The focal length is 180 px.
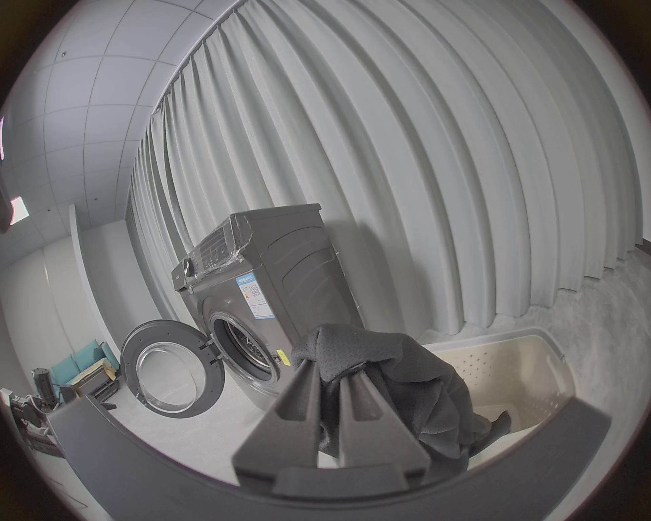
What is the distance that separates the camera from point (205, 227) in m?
1.223

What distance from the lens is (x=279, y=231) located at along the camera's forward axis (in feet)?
1.472

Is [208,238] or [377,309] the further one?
[377,309]

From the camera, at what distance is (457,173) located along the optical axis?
555 millimetres

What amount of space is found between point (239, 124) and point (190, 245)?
1101 millimetres

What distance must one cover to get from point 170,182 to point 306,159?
1.461 m

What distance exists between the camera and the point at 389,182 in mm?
750

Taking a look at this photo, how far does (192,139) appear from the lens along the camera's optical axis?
3.345ft

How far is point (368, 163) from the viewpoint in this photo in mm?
711

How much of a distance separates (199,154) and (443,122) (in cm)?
155.5

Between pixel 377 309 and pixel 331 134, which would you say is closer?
pixel 331 134

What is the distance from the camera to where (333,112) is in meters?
0.647

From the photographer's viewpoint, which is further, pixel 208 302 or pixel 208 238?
pixel 208 302

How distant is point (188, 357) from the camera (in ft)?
1.782

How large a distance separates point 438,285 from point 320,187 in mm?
728

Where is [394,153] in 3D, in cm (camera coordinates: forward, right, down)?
(65.1, 29.5, -44.8)

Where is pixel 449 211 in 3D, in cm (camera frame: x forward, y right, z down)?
(66.3, 54.2, -20.9)
